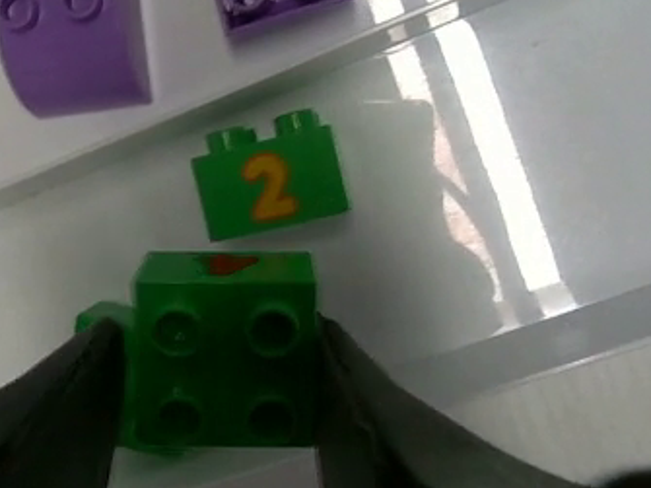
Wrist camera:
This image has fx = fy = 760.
Which direction, right or left, takes the gripper closer to the green lego at (280, 181)?
Answer:
Right.
Does the green brick at (224, 327) have to move left or right to be centred horizontally in the picture?
Answer:
Right.
